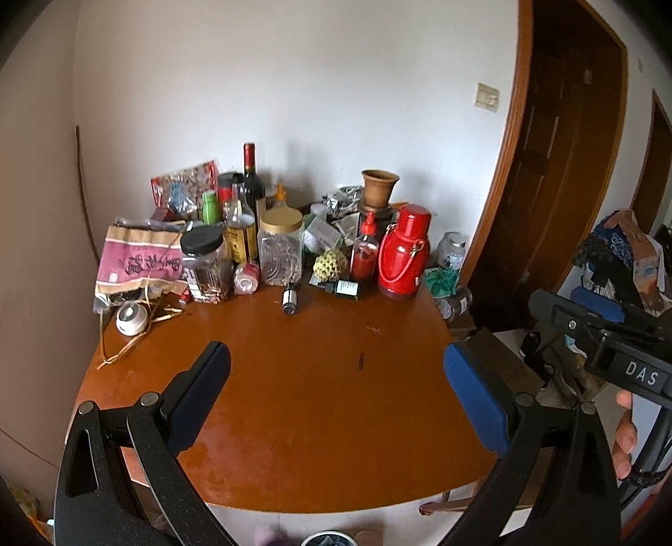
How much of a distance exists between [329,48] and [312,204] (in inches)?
17.35

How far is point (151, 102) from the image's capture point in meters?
0.485

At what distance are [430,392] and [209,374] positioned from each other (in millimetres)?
395

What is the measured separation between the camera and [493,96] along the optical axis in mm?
562

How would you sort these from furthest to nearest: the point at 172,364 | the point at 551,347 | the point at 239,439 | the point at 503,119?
1. the point at 551,347
2. the point at 503,119
3. the point at 172,364
4. the point at 239,439

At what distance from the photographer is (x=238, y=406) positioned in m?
0.348

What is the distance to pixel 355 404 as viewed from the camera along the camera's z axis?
1.212 ft

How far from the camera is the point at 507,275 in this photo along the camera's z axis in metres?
1.534

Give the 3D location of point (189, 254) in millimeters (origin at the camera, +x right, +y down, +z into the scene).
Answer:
(-268, -33, 427)

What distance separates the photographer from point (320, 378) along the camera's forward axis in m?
0.404

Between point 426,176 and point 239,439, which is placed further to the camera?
point 426,176

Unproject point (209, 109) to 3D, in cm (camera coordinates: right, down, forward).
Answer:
(-33.6, -43.7, 54.5)

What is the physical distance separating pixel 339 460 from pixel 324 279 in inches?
14.14

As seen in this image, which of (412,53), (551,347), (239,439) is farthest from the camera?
(551,347)

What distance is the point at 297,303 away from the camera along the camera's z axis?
53.7 cm

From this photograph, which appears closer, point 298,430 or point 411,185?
point 298,430

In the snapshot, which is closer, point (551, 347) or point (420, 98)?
point (420, 98)

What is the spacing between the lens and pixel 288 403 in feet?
1.192

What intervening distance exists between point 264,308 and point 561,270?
5.090 feet

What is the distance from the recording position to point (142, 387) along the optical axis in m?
0.333

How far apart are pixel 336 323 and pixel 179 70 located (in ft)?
2.515

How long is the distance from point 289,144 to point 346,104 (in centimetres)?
18.9

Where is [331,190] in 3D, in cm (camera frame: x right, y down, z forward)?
(-1.2, -24.0, 74.6)
